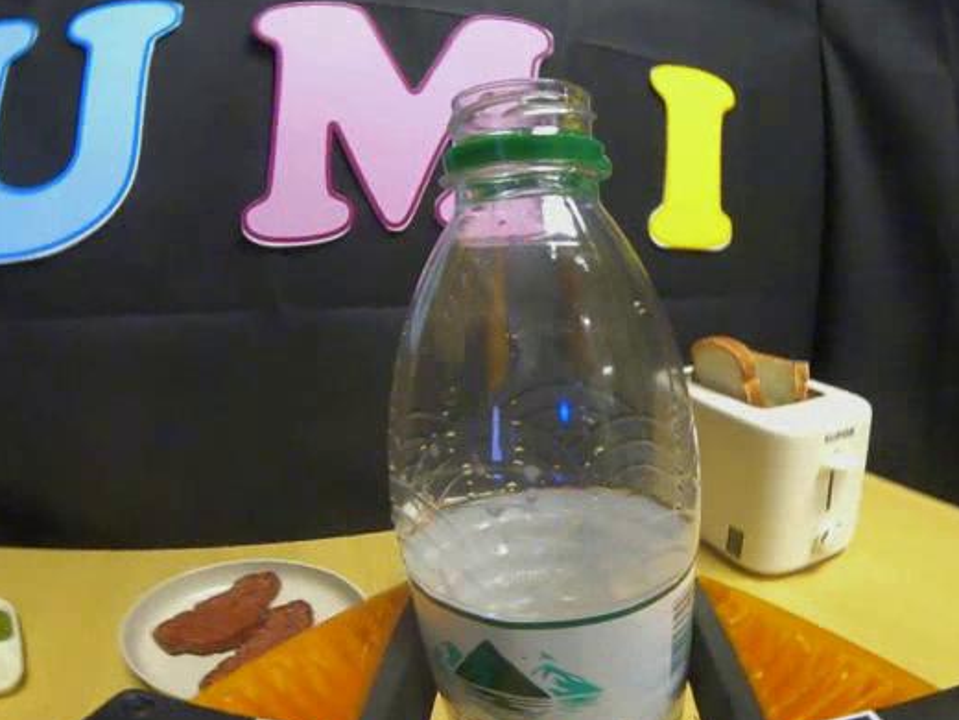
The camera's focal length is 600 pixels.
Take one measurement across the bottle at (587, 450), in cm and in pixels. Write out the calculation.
True size ≈ 5.8 cm
Edge pixels: (389, 462), (695, 444)
Size in the image = √((695 − 389)² + (462 − 444)²) = 307 px
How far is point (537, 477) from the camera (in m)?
0.10
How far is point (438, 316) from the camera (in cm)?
10.7
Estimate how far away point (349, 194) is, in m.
0.57
